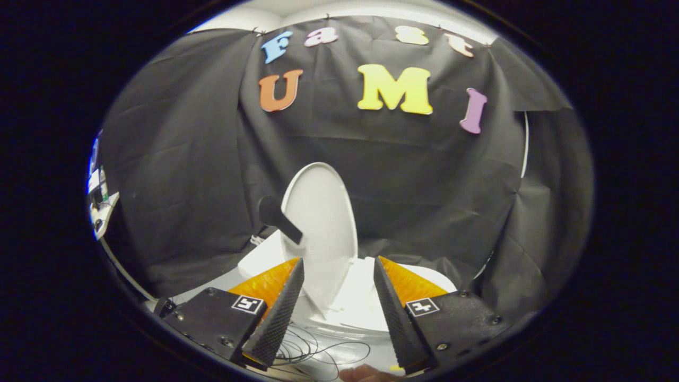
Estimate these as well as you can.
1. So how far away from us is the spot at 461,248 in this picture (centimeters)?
94.5 cm
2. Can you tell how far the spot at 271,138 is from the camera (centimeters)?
100.3 cm
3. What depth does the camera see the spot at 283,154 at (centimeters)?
105.1 cm
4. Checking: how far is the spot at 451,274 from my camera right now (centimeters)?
91.6 cm
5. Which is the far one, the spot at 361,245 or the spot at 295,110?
the spot at 361,245
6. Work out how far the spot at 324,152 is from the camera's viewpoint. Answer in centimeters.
98.6 cm
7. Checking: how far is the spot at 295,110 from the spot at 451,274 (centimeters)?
165.2 cm
